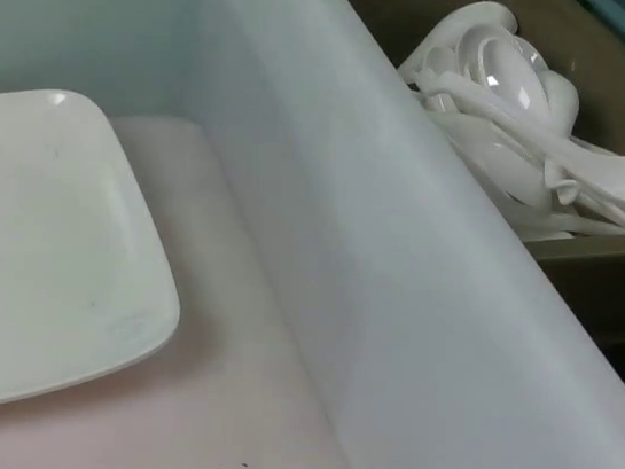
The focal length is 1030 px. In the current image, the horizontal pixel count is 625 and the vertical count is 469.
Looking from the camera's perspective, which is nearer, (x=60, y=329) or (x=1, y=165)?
(x=60, y=329)

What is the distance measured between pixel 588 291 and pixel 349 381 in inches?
5.36

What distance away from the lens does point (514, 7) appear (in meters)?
0.731

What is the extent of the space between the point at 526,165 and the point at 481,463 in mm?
226

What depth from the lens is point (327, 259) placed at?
0.487 m

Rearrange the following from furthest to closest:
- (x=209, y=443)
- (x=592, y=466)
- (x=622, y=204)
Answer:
(x=622, y=204) → (x=209, y=443) → (x=592, y=466)

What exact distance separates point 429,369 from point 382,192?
0.265 ft

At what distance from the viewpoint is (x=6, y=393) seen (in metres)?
0.448

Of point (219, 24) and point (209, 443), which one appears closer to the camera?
point (209, 443)

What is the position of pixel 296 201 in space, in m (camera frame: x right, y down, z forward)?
(-0.008, -0.017, 0.518)

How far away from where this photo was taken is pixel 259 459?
18.00 inches

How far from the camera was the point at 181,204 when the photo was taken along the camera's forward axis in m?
0.590

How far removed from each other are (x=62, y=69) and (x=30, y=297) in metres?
0.177

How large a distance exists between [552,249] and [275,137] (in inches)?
6.02

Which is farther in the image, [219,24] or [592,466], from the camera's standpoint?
[219,24]

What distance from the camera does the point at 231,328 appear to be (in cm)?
51.9

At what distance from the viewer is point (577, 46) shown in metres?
0.690

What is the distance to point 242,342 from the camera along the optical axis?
51.3cm

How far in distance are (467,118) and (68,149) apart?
22.6 cm

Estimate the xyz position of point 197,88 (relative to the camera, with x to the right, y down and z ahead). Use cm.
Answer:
(-7.2, -9.1, 65.3)

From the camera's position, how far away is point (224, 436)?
464mm

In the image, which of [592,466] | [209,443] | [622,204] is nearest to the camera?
[592,466]

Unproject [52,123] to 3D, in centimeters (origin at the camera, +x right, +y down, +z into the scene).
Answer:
(-15.3, -6.6, 60.6)
